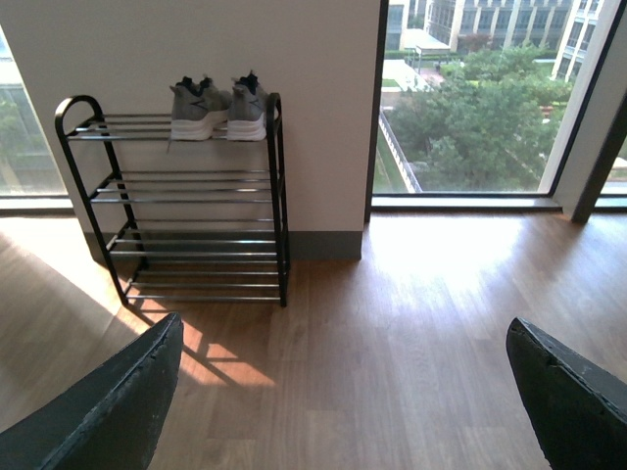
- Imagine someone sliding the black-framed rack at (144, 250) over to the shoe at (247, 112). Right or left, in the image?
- Right.
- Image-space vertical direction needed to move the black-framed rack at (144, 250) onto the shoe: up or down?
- Up.
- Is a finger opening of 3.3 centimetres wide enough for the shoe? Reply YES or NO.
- NO.
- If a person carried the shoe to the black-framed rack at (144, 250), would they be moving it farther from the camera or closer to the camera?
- Farther.
